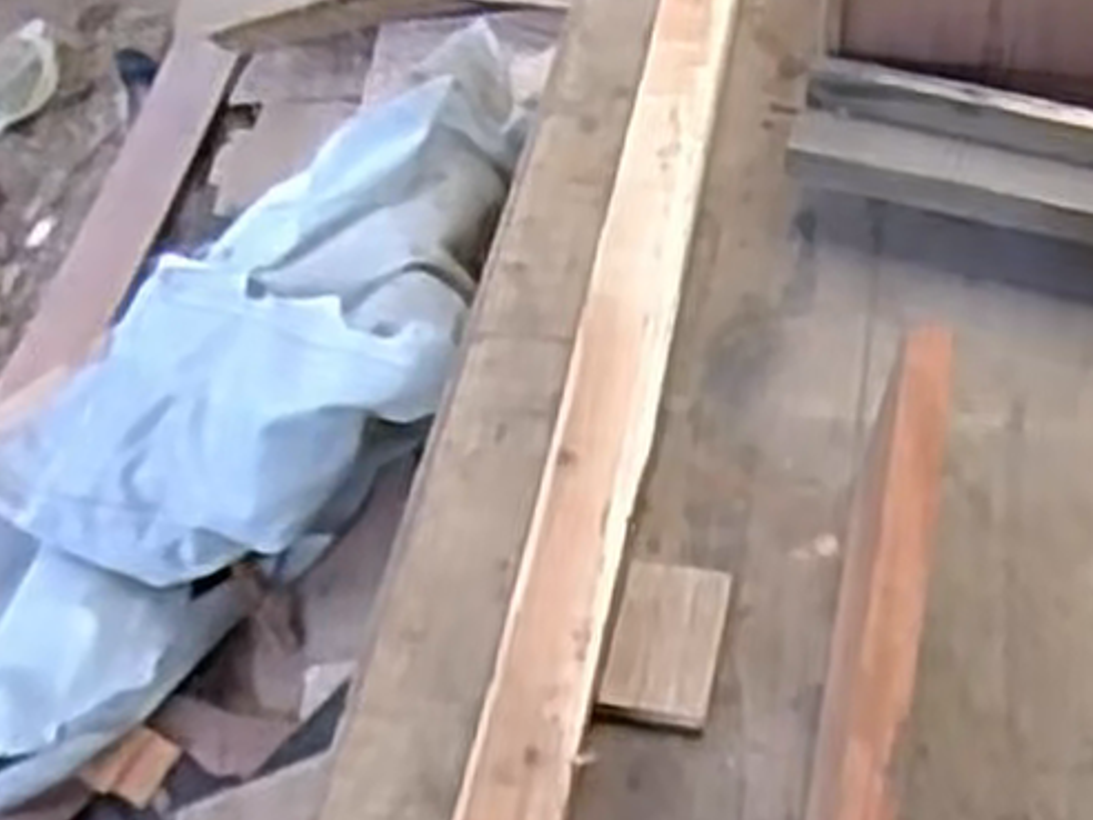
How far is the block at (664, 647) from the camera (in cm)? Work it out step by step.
Opposite edges: (684, 565), (650, 726)
Physical size: about 6.6 cm
Size in pixels = sqrt((684 - 650)^2 + (726 - 565)^2) = 165 px
Focal length: about 1770 px
Distance = focal length * physical size / size in pixels = 1770 * 6.6 / 165 = 70.8 cm
